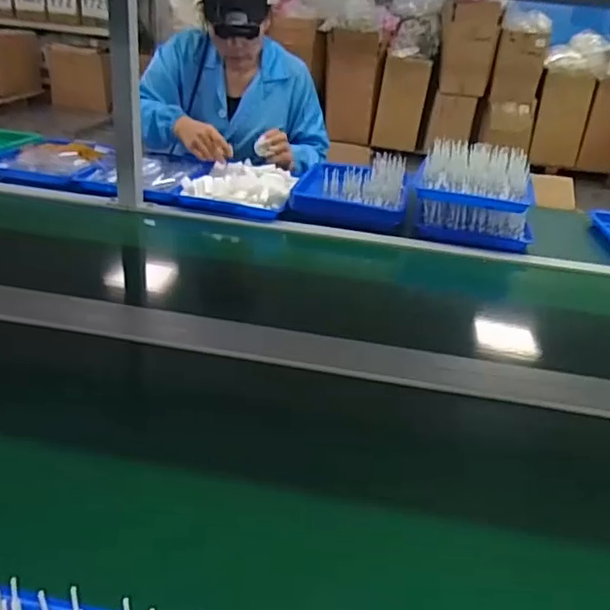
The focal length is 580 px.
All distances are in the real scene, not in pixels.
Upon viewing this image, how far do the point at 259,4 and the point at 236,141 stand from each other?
0.34 meters

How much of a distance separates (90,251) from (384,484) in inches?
31.72

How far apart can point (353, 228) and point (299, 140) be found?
472mm

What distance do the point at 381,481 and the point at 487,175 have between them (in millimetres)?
654

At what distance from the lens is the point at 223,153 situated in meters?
1.35

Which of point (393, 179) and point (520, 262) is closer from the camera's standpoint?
point (520, 262)

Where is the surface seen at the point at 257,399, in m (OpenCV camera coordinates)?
(-0.084, 0.167, 1.032)

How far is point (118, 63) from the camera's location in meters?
1.07

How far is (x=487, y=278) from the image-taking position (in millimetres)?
1239

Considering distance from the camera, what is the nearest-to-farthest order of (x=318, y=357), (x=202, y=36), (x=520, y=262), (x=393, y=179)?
(x=318, y=357) < (x=520, y=262) < (x=393, y=179) < (x=202, y=36)

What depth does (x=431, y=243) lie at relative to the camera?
1252 millimetres

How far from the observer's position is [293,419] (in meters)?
1.05

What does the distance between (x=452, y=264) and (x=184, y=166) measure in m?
0.67

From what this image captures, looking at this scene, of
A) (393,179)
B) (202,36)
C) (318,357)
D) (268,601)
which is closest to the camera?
(268,601)

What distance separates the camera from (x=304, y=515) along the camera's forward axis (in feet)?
2.17

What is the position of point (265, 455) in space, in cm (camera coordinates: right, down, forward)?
(-6.9, 26.5, 102.6)

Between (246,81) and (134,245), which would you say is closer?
(134,245)

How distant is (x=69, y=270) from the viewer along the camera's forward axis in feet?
4.60

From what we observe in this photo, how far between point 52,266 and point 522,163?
1094mm

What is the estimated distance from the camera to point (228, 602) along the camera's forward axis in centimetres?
57.9

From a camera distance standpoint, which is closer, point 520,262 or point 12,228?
point 520,262

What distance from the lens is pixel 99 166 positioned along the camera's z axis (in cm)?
132.8

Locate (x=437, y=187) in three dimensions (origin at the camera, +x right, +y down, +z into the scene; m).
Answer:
(0.275, -0.245, 1.217)
